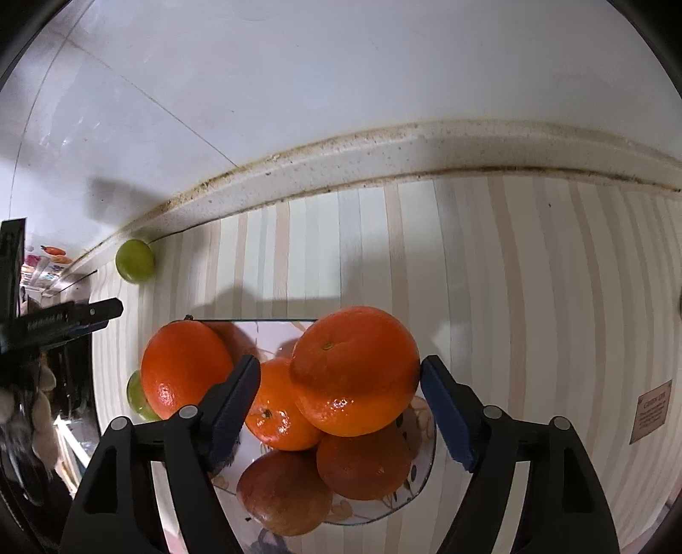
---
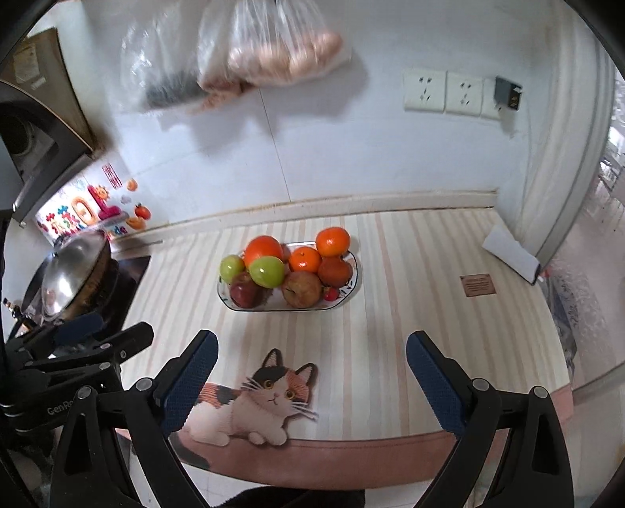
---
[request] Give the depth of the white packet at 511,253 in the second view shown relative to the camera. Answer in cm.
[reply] 41.4 cm.
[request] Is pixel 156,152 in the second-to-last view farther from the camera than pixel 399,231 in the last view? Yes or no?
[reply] No.
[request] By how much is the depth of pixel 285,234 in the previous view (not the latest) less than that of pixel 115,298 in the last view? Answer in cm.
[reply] 28.3 cm.
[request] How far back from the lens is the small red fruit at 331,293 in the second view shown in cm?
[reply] 41.2 cm.
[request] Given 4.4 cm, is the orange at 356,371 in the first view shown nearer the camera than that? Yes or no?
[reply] No.
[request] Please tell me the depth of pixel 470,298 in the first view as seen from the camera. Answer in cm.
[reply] 16.6 cm.
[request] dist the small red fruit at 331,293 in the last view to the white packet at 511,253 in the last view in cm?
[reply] 42.0 cm.
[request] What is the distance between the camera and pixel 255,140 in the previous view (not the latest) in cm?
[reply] 16.3 cm.
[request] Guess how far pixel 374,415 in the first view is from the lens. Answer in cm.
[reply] 10.0 cm.
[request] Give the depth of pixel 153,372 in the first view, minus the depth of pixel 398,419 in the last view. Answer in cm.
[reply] -13.7 cm.
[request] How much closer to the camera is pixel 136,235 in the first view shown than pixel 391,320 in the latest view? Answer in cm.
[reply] 13.2 cm.
